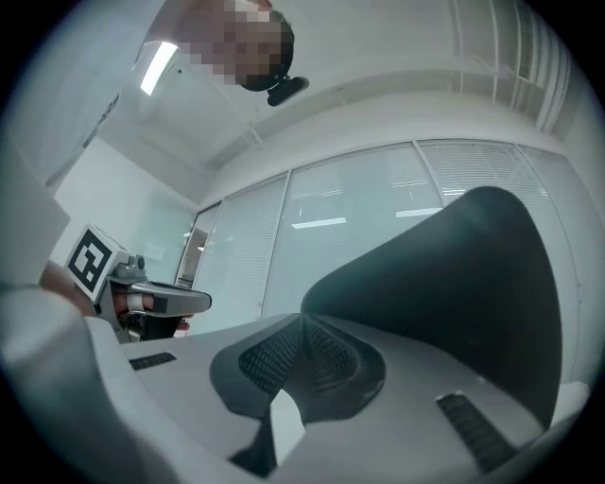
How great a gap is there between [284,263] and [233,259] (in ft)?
1.807

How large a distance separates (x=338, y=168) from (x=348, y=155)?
16.5 cm

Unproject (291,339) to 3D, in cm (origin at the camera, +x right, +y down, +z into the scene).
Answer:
(-0.8, 6.0, 7.8)

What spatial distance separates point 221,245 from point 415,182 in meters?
1.679

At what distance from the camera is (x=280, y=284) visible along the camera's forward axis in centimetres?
84.9

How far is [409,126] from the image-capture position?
0.852 meters

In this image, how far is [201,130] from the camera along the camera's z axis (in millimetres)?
1776

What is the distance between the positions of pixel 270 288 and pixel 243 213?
2.860 ft

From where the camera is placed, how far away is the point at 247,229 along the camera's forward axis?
122.5 cm

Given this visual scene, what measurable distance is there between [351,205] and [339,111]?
154.4cm

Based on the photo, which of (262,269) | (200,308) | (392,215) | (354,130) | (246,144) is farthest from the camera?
(246,144)

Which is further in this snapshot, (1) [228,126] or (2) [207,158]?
(2) [207,158]

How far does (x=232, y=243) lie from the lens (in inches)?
49.58

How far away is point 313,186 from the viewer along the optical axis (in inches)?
41.42

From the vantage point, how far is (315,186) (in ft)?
3.413

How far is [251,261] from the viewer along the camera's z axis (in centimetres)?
103.8

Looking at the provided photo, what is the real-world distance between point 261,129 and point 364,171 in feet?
6.448

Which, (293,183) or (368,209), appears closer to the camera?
(368,209)

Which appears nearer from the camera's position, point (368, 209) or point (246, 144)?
point (368, 209)

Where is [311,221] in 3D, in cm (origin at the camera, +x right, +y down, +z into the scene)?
(4.9, -13.2, 92.5)

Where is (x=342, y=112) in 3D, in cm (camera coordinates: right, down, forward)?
(47.2, -159.1, 136.2)

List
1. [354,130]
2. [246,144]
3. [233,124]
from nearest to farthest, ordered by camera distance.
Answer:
[354,130] < [233,124] < [246,144]

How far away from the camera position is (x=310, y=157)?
1.214 m
